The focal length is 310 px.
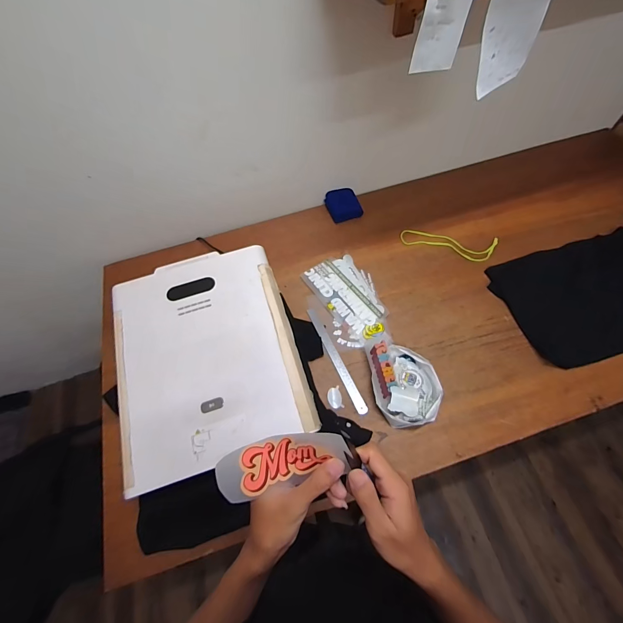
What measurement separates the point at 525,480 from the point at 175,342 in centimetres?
161.2

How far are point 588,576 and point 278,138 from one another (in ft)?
6.690

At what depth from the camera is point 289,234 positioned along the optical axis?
3.573ft

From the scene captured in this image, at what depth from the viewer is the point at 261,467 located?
0.305m

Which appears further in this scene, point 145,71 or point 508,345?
point 508,345

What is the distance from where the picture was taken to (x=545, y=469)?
1410 mm

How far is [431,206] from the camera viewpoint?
1.106 meters

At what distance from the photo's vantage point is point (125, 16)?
56.1cm

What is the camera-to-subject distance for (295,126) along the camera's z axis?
0.943m

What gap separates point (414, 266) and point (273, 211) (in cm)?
52.5

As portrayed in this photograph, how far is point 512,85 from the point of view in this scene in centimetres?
111.7

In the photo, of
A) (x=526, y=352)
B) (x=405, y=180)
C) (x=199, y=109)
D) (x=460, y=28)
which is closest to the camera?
(x=460, y=28)

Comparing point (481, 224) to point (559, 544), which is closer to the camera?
point (481, 224)

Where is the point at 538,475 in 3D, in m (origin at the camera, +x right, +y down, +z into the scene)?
(1.020, 0.736, 1.394)

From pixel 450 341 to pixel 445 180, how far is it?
680 mm

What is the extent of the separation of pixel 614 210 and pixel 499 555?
4.622 feet

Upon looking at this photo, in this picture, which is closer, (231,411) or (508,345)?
(231,411)

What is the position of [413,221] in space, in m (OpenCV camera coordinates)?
(0.350, -0.310, 1.069)

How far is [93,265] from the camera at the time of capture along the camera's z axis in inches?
61.35

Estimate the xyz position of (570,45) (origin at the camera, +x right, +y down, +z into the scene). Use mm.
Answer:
(862, -886, 1033)

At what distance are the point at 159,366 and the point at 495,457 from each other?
4.966 feet

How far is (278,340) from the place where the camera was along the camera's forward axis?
2.374 ft

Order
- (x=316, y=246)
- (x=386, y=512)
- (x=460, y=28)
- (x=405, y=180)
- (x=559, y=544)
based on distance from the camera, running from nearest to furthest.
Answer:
(x=386, y=512)
(x=460, y=28)
(x=316, y=246)
(x=405, y=180)
(x=559, y=544)
